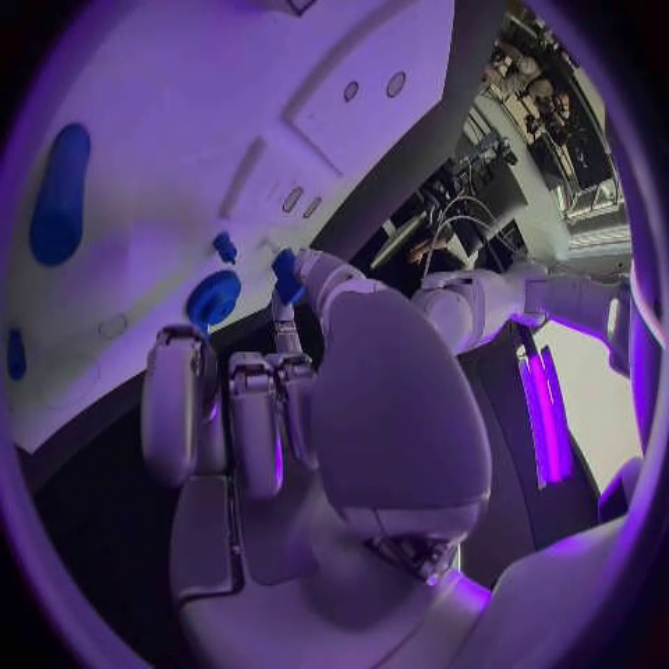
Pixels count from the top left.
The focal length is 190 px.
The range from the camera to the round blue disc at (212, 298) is 15.9 centimeters.
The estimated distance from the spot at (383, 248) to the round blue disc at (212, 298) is 152.8 centimeters.
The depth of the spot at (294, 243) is 23.2 centimeters.
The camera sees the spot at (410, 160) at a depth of 26.4 centimeters.
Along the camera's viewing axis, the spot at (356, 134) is 12.5 centimeters out.
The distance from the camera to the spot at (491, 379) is 185.8 centimeters.
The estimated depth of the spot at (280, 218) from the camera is 16.1 centimeters.
